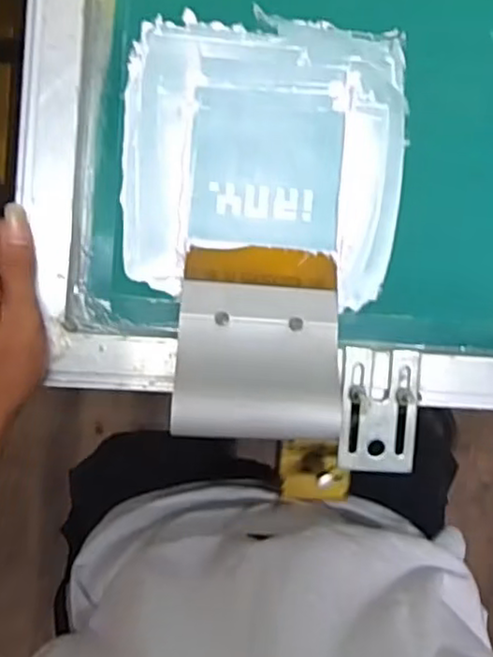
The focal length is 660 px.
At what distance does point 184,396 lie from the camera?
0.390 meters

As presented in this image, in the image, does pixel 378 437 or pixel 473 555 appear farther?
pixel 473 555

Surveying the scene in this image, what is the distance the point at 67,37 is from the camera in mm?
418

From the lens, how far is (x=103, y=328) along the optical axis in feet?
1.455

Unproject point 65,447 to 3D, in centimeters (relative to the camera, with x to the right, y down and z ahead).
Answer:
(-37.0, 24.2, 137.8)

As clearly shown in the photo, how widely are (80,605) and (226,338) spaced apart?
0.253 m

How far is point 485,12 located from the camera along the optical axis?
1.490 feet

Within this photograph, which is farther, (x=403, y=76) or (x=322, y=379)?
(x=403, y=76)

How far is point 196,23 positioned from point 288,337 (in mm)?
221

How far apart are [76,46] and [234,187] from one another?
131 millimetres

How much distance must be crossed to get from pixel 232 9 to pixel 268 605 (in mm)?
373

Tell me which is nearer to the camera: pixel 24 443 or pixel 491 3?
pixel 491 3

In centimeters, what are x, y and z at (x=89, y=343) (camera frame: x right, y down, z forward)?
(-9.9, 0.9, 42.3)

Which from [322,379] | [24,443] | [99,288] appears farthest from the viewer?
[24,443]

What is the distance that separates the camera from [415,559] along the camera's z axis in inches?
17.41

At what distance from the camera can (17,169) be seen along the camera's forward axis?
41.7 cm

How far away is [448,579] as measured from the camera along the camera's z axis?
17.33 inches

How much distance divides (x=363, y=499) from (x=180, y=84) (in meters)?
0.401

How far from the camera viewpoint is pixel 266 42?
1.465 feet

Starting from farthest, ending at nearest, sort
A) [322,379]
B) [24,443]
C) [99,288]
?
[24,443] → [99,288] → [322,379]

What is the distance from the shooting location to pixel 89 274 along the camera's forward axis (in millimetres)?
446

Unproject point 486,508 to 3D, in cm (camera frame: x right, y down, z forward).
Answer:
(50.5, 37.8, 137.0)

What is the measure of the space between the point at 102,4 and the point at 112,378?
247 mm
